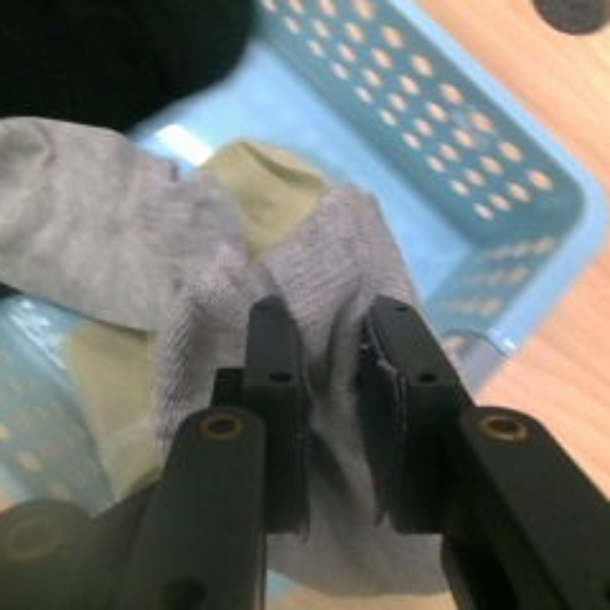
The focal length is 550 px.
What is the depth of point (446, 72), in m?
0.195
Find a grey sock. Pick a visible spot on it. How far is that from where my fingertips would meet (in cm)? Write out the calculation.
Where the fingertips would meet: pixel (322, 336), depth ≈ 11.2 cm
Grey sock: pixel (52, 209), depth ≈ 25.1 cm
Ahead = object depth - fingertip depth = 25.1 - 11.2 = 13.9 cm
Right of the fingertips ≈ -11.2 cm
Down from the fingertips ≈ -5.0 cm
Distance = √(ahead² + right² + down²) = √(13.9² + (-11.2)² + (-5.0)²) = 18.5 cm
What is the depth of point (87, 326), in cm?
25.5
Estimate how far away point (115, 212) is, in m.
0.249
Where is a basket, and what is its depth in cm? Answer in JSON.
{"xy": [357, 87], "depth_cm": 24.6}
